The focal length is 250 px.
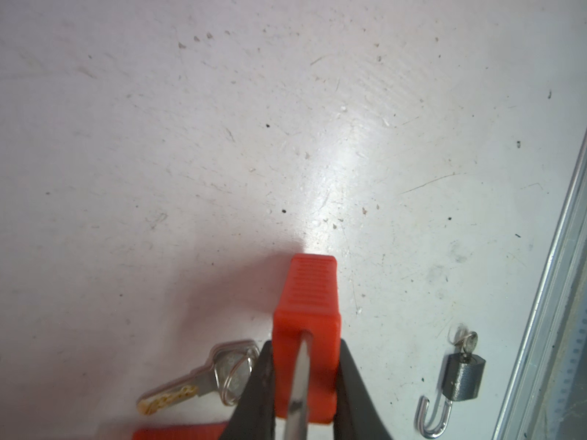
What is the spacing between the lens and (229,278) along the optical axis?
0.11 meters

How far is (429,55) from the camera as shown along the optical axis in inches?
5.45

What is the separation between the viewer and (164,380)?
0.359 feet

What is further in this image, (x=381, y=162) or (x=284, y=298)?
(x=381, y=162)

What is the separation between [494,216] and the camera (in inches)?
7.22

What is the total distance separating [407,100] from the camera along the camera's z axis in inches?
5.41

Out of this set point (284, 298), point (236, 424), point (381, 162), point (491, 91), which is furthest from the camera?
point (491, 91)

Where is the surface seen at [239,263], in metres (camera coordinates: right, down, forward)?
(-0.024, 0.019, 0.114)

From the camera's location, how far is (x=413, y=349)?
168 millimetres

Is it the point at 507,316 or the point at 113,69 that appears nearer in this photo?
the point at 113,69

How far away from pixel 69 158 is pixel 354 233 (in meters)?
0.12

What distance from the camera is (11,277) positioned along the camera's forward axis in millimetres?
86

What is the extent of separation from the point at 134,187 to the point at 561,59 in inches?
12.29

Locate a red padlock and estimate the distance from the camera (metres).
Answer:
(307, 304), 0.076 metres

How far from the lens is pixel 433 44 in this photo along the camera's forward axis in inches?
5.47

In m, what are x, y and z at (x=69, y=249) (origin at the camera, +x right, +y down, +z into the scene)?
(-0.080, 0.010, 0.091)

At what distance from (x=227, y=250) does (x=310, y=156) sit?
57 mm

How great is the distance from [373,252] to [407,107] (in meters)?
0.08
